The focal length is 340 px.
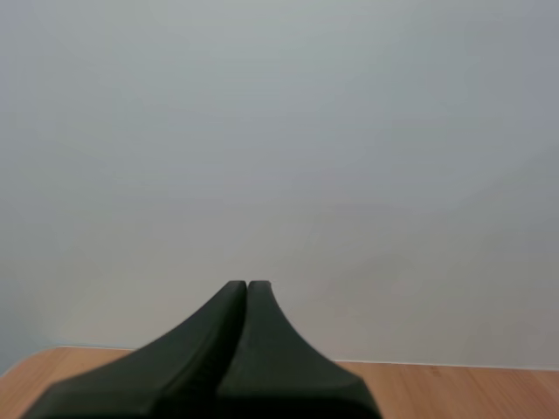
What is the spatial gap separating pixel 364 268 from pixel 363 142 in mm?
154

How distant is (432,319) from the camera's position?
0.438 meters

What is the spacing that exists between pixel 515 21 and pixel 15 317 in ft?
2.283

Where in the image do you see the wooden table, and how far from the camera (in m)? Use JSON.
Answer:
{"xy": [454, 391], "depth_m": 0.411}

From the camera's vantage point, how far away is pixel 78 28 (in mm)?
340

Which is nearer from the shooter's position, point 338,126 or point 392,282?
point 338,126

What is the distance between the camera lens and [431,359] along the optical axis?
45.8 centimetres

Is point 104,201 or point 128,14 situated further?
point 104,201

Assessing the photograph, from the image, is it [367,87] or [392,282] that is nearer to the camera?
[367,87]

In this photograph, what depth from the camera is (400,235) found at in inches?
15.87

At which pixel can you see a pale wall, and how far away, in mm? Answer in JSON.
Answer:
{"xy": [279, 131], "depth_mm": 368}

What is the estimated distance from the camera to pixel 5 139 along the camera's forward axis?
37.9 centimetres

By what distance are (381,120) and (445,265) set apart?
7.70 inches

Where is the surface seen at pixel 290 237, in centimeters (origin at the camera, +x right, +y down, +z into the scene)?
(0.6, 3.5, 40.9)

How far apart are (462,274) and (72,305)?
1.672 feet

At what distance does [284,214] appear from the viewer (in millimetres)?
399

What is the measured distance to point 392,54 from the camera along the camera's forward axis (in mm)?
340

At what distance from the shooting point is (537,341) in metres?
0.443

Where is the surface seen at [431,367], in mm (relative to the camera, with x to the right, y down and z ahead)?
(192, 211, 446)
